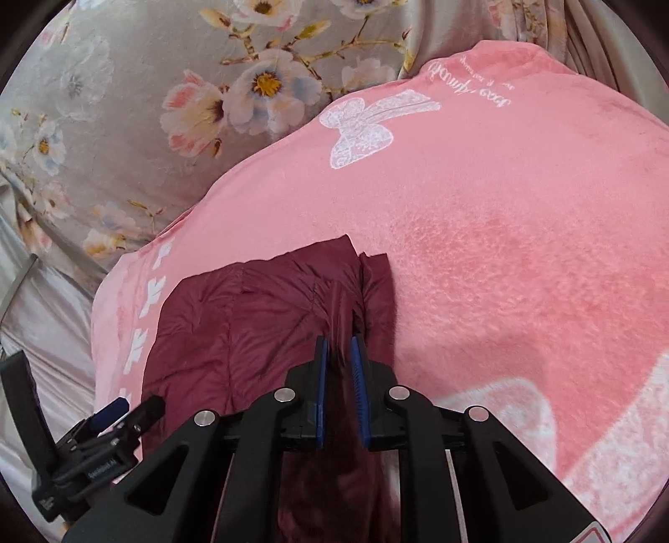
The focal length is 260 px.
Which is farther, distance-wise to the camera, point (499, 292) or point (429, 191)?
point (429, 191)

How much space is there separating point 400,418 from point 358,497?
79mm

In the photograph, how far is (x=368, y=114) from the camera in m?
0.422

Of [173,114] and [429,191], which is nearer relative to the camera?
[429,191]

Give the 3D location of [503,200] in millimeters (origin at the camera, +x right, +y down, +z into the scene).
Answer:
(147, -71, 186)

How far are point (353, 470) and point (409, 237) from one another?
0.184m

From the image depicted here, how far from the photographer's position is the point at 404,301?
0.187m

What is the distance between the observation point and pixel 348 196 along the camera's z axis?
305 millimetres

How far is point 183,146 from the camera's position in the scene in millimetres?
474

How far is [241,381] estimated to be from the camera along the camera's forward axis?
0.482 feet

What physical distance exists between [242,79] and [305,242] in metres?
0.430

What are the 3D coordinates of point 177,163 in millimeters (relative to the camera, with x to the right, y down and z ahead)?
(-391, -290, 504)

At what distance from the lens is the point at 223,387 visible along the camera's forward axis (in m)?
0.150

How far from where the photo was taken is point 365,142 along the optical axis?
0.359 metres

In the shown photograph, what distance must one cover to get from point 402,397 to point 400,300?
119mm

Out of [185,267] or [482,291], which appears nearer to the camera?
[482,291]

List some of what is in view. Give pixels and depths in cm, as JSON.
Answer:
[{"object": "jacket", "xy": [251, 326], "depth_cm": 17.2}, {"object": "blanket", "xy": [502, 251], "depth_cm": 16.4}]

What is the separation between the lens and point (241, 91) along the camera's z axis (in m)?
0.425
